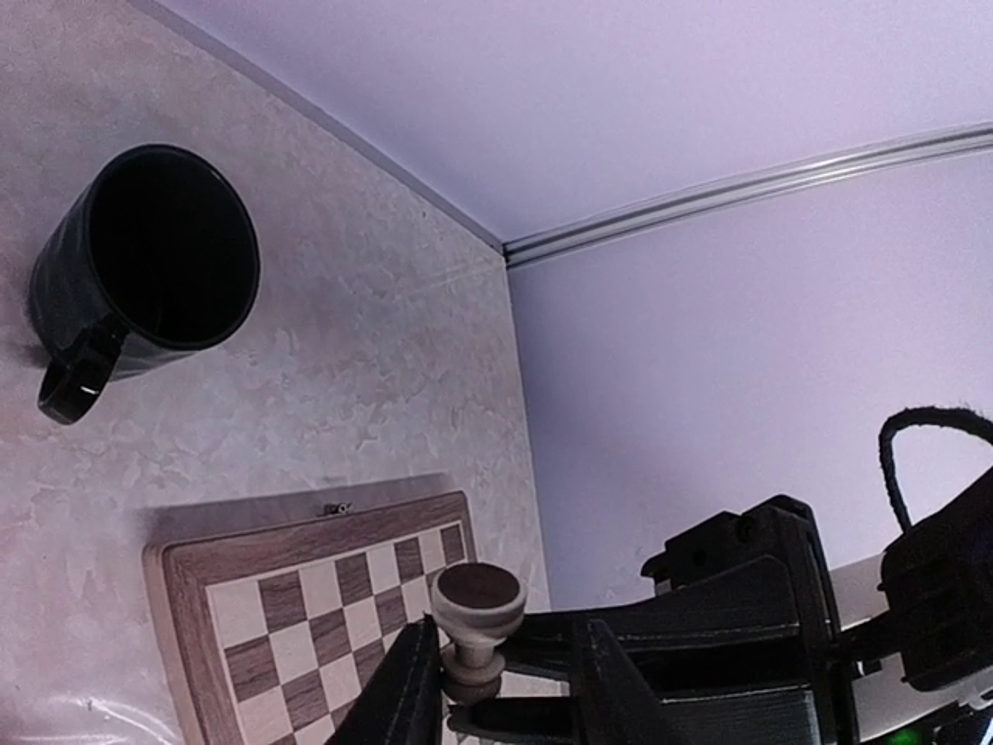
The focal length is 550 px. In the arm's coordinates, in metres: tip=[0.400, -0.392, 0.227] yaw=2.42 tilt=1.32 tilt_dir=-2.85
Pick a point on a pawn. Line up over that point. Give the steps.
Pawn: pixel (477, 598)
Going straight down, the gripper lands at: (505, 644)
Gap right in the picture ~ -0.014 m
Gap up in the picture ~ 0.008 m
Picture right, in the arm's axes = (cos(yaw), sin(yaw)) = (cos(2.42), sin(2.42)) = (-0.751, 0.661)
Picture up, in the arm's axes = (-sin(yaw), cos(yaw)) = (-0.661, -0.751)
Move = gap right * picture right + gap up * picture up = -0.014 * (-0.751, 0.661) + 0.008 * (-0.661, -0.751) = (0.005, -0.015) m
New position = tip + move = (0.400, -0.392) + (0.005, -0.015) = (0.405, -0.407) m
Length of the move = sqrt(0.005**2 + (-0.015)**2) = 0.016 m
Lined up before the move (within 0.02 m)? 0.016 < 0.02, so yes
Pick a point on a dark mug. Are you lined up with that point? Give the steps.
Dark mug: pixel (146, 275)
Going straight down, the gripper lands at: (505, 644)
Gap right in the picture ~ -0.011 m
Gap up in the picture ~ 0.164 m
Picture right, in the arm's axes = (cos(yaw), sin(yaw)) = (cos(2.42), sin(2.42)) = (-0.751, 0.661)
Picture up, in the arm's axes = (-sin(yaw), cos(yaw)) = (-0.661, -0.751)
Move = gap right * picture right + gap up * picture up = -0.011 * (-0.751, 0.661) + 0.164 * (-0.661, -0.751) = (-0.100, -0.130) m
New position = tip + move = (0.400, -0.392) + (-0.100, -0.130) = (0.300, -0.522) m
Length of the move = sqrt((-0.100)**2 + (-0.130)**2) = 0.164 m
Lined up (within 0.02 m)? 0.164 >= 0.02, so no
